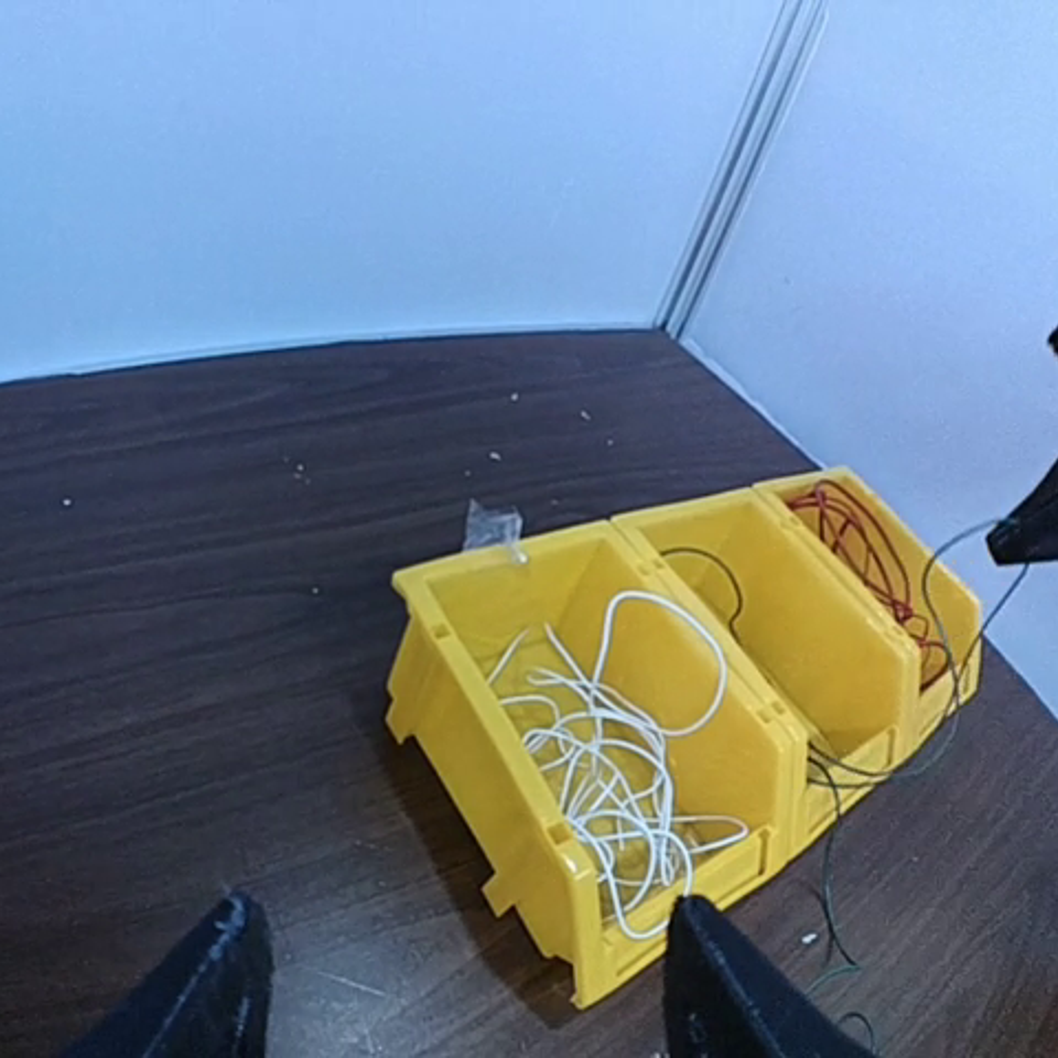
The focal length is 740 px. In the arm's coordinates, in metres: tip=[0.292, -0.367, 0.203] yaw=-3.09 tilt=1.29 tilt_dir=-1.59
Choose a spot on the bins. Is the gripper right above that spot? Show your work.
Bins: at (463, 686)
Spot straight below the gripper: below the image
Gap right in the image ≈ 0.026 m
Gap up in the image ≈ 0.132 m
Image right, in the arm's axes = (cos(yaw), sin(yaw)) = (cos(-3.09), sin(-3.09)) = (-0.999, -0.052)
Image up, in the arm's axes = (-sin(yaw), cos(yaw)) = (0.052, -0.999)
Move = gap right × image right + gap up × image up = 0.026 × (-0.999, -0.052) + 0.132 × (0.052, -0.999) = (-0.019, -0.133) m
Goal = tip + move = (0.292, -0.367) + (-0.019, -0.133) = (0.273, -0.500) m
Distance to move = √((-0.019)² + (-0.133)²) = 0.134 m
Lined up (within 0.02 m)? 0.134 ≥ 0.02, so no
